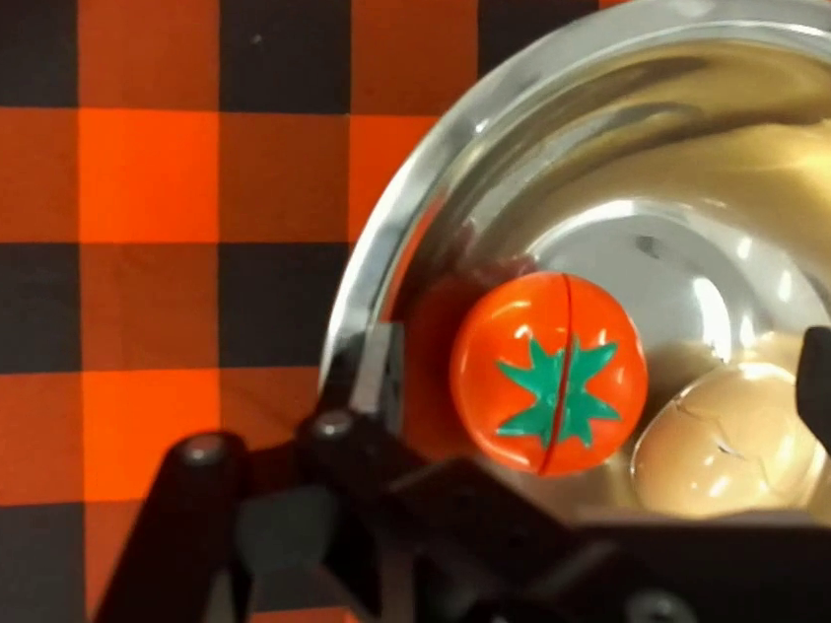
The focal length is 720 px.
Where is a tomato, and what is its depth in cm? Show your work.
Position in the image: (519, 386)
Edges: (522, 276), (571, 473)
Size in pixels = √((571 − 522)² + (473 − 276)²) = 203 px
Actual size ≈ 5.9 cm
Distance = focal length × actual size / size in pixels = 720 × 5.9 / 203 = 20.9 cm
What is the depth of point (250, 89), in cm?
22.6
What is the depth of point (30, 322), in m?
0.22
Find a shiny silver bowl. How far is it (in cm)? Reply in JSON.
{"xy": [697, 12], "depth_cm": 16.8}
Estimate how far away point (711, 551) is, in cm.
9.2
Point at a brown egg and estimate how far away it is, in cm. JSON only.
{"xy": [722, 446], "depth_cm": 21.8}
